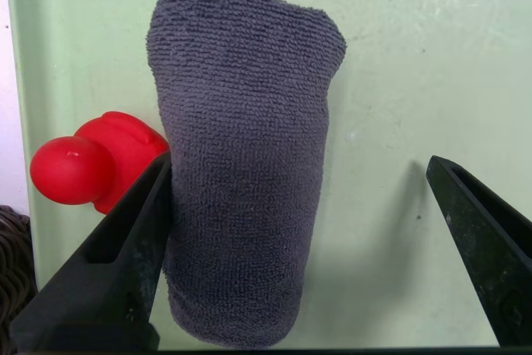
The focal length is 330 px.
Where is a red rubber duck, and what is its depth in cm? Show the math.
Location: (89, 164)
Opposite edges: (54, 200), (134, 117)
Size in the image = √((134 - 54)² + (200 - 117)²) = 115 px
Physical size ≈ 4.4 cm
Distance from the camera = focal length · physical size / size in the image = 330 · 4.4 / 115 = 12.6 cm
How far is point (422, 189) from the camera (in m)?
0.137
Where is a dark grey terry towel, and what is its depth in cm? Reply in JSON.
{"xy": [246, 50], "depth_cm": 8.4}
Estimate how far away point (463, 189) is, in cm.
9.8
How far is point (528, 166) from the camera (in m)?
0.129
